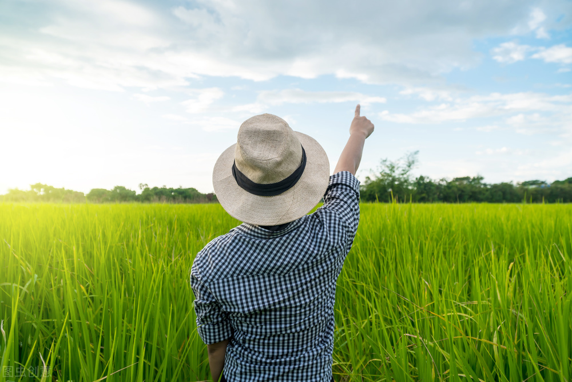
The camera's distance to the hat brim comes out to nine hundred eighty-seven millimetres.
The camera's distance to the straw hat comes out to nine hundred sixty-eight millimetres.
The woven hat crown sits nine hundred seventy-six millimetres from the camera.
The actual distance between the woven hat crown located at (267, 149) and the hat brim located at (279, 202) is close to one hundred forty millimetres.
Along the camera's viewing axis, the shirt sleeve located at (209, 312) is one thousand six millimetres out.
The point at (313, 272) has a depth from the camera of one thousand twenty millimetres.
